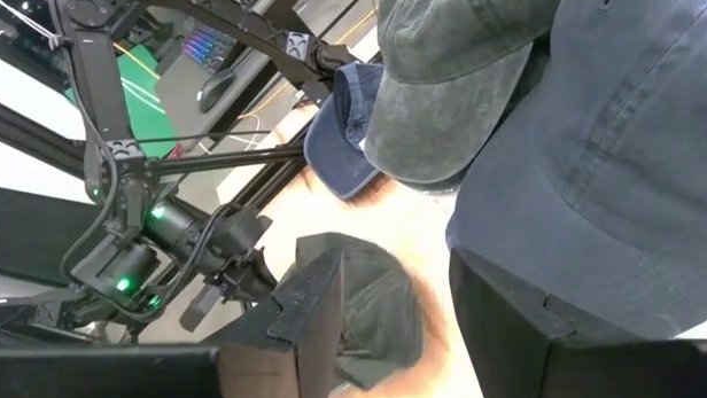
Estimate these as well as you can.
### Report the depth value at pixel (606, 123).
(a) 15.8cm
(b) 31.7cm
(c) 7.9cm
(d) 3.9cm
a

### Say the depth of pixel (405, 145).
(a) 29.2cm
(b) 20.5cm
a

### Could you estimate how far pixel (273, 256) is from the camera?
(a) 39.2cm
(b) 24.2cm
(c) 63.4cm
c

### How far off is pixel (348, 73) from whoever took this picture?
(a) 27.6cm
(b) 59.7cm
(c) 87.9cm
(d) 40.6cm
b

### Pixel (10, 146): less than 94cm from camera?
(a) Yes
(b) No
a

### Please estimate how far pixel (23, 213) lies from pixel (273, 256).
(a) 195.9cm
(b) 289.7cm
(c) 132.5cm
b

